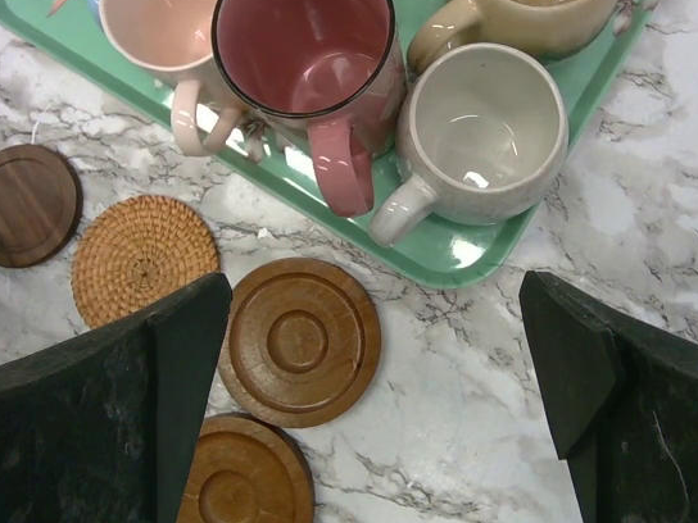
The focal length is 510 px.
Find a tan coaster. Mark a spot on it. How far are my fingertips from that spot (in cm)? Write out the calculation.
Where the fingertips would meet: at (374, 281), depth ≈ 14.9 cm
Tan coaster: at (148, 245), depth ≈ 34.9 cm
Forward = object depth − fingertip depth = 34.9 − 14.9 = 20.0 cm
Right of the fingertips ≈ -16.6 cm
Down from the fingertips ≈ 0.0 cm
Distance = √(forward² + right² + down²) = √(20.0² + (-16.6)² + 0.0²) = 26.0 cm
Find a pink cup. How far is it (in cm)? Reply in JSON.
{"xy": [306, 31], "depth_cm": 29.5}
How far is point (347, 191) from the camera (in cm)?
23.4
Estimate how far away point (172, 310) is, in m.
0.111
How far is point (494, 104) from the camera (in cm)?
31.0
